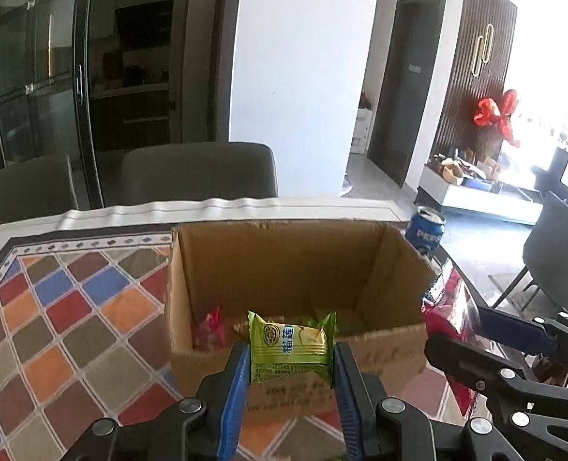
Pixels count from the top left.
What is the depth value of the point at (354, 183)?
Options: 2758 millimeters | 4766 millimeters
2758 millimeters
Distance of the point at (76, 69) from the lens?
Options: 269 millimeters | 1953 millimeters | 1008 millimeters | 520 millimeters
1008 millimeters
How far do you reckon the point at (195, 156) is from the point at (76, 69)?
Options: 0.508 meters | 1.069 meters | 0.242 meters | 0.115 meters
1.069 meters
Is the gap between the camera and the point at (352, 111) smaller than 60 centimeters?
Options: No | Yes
No
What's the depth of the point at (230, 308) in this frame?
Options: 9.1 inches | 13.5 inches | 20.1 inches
13.5 inches
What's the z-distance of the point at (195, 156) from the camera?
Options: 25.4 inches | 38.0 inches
25.4 inches
